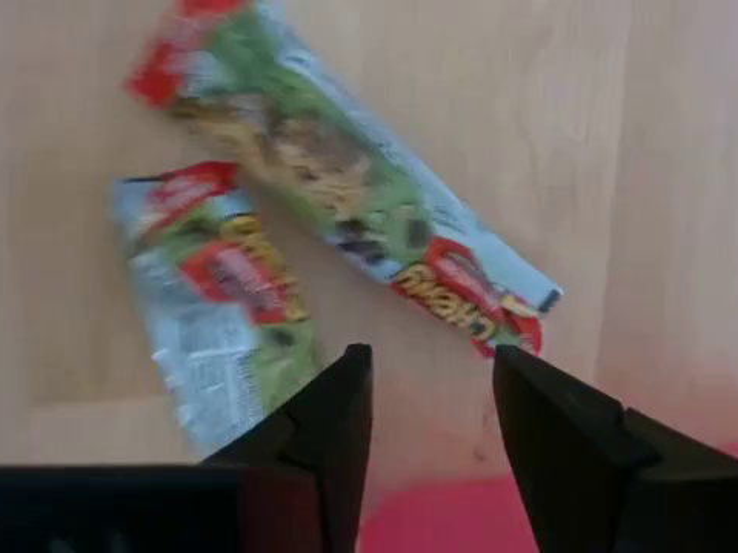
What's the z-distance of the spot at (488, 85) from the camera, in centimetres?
Approximately 15.9 centimetres.

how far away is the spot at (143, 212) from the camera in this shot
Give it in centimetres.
Somewhere near 12.4 centimetres.

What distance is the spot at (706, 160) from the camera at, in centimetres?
Roughly 18.7 centimetres.

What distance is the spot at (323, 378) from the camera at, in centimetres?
8.6 centimetres, roughly.

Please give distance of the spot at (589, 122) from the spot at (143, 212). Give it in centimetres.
It comes to 14.6 centimetres.

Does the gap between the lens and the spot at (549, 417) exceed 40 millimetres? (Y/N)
Y

